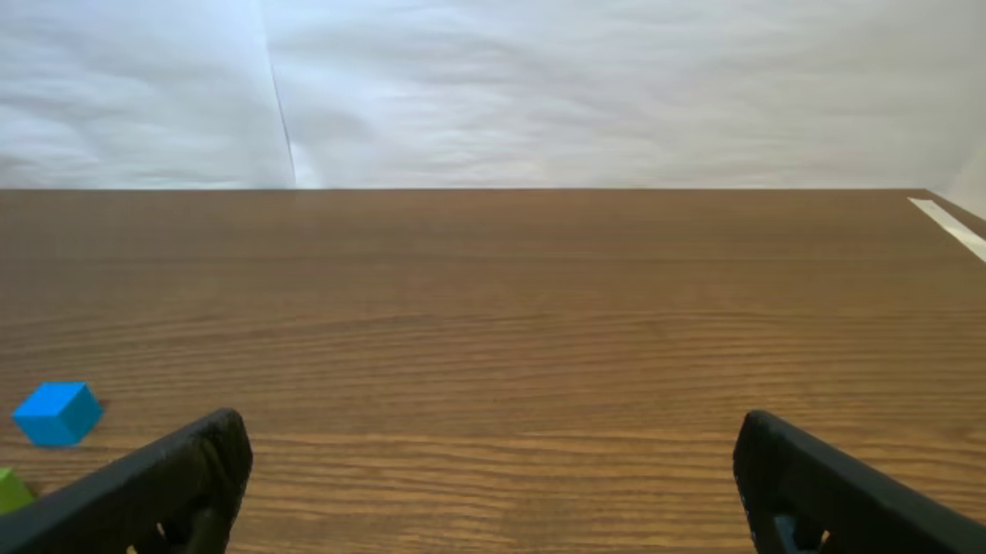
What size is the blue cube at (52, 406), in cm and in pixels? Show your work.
Real size: about 4.0 cm
Opposite edges: (36, 390), (83, 436)
Size in pixels = sqrt((83 - 36)^2 + (436 - 390)^2) = 66 px
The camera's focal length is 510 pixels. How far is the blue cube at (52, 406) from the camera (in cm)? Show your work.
Depth = focal length * real size / size in pixels = 510 * 4.0 / 66 = 30.9 cm
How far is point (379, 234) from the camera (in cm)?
53.4
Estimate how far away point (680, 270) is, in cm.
47.5
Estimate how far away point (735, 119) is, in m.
0.592
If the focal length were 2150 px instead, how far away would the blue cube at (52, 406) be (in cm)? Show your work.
Depth = focal length * real size / size in pixels = 2150 * 4.0 / 66 = 130.3 cm
